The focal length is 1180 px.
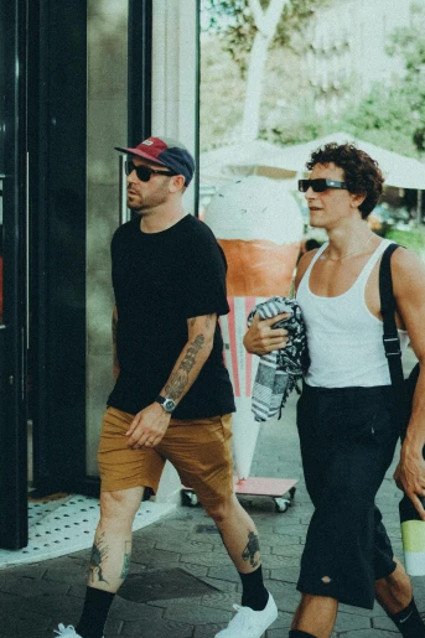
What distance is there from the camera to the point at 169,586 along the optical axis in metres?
5.19

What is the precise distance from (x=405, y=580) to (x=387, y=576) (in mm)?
87

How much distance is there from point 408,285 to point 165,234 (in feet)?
3.13

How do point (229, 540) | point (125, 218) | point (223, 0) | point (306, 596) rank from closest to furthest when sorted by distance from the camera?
1. point (306, 596)
2. point (229, 540)
3. point (125, 218)
4. point (223, 0)

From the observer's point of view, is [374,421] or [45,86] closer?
[374,421]

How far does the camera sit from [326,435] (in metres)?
3.69

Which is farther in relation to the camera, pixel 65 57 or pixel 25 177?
pixel 65 57

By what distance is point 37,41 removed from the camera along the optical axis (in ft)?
22.1

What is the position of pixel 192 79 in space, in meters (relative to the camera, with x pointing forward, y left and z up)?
(6.67, 0.11, 1.36)

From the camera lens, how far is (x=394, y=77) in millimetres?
46145

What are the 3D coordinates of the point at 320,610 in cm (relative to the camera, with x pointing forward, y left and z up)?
(348, -31, -85)

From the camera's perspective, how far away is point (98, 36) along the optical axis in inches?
260

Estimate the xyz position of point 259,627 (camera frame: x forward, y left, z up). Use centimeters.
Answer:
(445, -18, -114)

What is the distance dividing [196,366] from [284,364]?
42cm

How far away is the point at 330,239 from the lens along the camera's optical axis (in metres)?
3.72

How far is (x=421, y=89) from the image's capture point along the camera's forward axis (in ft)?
143

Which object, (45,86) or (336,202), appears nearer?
(336,202)

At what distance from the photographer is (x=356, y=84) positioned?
54.3 metres

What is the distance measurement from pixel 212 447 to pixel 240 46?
2102 centimetres

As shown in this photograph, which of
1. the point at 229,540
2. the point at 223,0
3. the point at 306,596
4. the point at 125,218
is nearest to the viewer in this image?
the point at 306,596

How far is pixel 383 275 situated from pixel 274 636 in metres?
1.67

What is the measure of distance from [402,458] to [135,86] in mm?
3426

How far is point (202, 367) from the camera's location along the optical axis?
4.18 metres
